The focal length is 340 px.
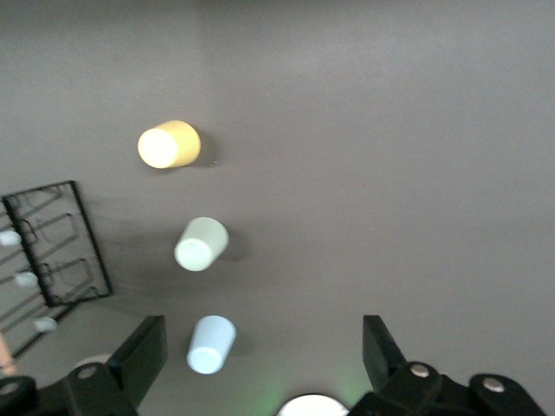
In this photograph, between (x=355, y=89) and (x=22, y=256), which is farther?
(x=22, y=256)

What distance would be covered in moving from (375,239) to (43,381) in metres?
0.740

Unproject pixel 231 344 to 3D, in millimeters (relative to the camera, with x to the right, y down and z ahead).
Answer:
(-95, 269, 665)

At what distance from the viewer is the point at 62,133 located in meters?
0.559

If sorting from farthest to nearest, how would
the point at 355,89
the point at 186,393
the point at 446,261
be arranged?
the point at 186,393
the point at 446,261
the point at 355,89

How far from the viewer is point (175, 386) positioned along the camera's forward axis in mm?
696

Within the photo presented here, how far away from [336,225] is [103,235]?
0.420 m

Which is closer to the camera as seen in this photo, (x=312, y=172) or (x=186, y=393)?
(x=312, y=172)

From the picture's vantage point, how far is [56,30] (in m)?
0.516

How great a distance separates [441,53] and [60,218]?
70.1 cm

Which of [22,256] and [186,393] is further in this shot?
[186,393]

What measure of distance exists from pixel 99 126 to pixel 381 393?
0.598 metres

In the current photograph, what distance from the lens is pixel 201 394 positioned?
2.298 ft

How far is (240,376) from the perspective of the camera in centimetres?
68.6

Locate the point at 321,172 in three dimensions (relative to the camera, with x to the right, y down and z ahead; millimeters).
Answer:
(70, -61, 566)

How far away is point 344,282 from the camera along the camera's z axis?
62.1 centimetres

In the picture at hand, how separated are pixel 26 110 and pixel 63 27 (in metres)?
0.150

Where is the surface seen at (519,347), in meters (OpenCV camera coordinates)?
(0.470, 0.270, 0.650)

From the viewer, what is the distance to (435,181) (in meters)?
0.566

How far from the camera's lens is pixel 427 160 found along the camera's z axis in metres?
0.556

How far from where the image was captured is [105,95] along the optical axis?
0.541 metres

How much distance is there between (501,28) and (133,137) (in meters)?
0.600

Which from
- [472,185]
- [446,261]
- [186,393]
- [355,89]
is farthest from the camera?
[186,393]
